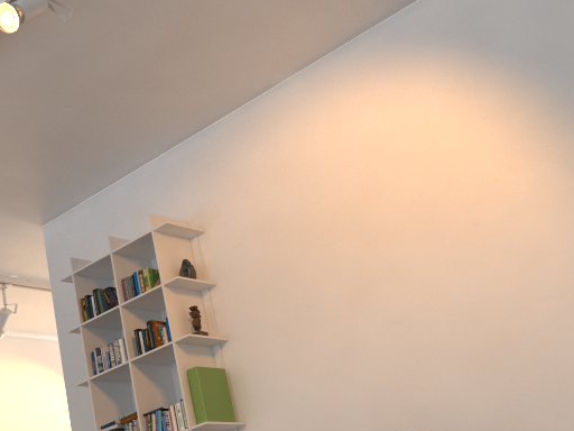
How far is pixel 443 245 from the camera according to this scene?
3.33 m

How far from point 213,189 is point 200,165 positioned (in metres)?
0.13

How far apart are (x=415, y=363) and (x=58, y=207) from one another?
1906 millimetres

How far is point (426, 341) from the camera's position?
10.9 ft

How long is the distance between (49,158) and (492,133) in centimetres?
177

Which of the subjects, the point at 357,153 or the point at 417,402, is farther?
the point at 357,153

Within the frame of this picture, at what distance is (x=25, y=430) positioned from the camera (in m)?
5.73

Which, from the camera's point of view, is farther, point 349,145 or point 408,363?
point 349,145

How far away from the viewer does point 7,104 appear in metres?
3.53

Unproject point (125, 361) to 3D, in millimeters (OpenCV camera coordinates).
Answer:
(-633, 573, 3836)

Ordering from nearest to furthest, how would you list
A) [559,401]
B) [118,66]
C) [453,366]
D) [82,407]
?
[559,401]
[453,366]
[118,66]
[82,407]

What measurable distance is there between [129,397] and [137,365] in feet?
0.98

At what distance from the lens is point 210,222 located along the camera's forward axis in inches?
156

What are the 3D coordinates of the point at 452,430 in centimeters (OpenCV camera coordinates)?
(52, 68, 320)

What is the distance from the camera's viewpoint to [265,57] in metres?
3.66

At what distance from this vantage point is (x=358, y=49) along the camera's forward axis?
3.67m

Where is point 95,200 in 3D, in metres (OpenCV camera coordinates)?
(-0.86, -0.07, 4.40)

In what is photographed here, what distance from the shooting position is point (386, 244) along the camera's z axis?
11.4ft

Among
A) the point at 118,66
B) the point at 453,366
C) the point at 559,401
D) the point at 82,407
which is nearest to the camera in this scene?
the point at 559,401

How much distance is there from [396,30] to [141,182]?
1.31 meters

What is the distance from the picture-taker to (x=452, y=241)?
3.31 metres

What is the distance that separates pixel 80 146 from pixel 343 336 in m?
1.32
